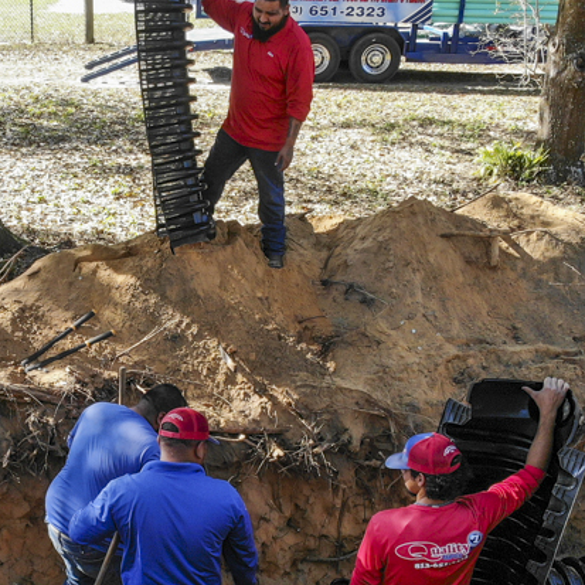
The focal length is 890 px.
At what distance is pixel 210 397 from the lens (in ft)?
19.5

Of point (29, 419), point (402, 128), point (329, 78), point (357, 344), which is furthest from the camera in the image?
point (329, 78)

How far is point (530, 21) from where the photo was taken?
59.1 feet

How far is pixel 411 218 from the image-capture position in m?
7.48

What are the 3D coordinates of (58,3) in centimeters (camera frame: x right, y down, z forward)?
(-723, -892, 2775)

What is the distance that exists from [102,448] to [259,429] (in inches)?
64.2

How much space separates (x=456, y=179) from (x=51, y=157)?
5196 millimetres

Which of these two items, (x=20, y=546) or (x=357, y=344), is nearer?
(x=20, y=546)

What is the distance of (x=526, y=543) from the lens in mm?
4704

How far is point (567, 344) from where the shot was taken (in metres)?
7.12

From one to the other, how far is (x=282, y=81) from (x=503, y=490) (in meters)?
3.42

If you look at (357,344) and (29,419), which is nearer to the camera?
(29,419)

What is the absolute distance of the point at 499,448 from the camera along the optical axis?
497cm

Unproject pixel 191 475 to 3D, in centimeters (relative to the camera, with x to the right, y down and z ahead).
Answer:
(-44, 79, 382)

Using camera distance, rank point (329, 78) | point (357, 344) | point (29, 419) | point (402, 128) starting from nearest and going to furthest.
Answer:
point (29, 419) < point (357, 344) < point (402, 128) < point (329, 78)

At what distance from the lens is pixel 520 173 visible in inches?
462

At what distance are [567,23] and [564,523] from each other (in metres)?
8.66

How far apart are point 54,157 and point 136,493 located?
8239 mm

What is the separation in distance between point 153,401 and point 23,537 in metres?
1.68

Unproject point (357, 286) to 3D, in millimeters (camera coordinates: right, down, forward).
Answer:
(514, -43, 7058)

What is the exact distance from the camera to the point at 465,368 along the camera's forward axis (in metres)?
6.64

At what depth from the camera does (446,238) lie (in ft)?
24.8

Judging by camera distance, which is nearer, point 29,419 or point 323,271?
point 29,419
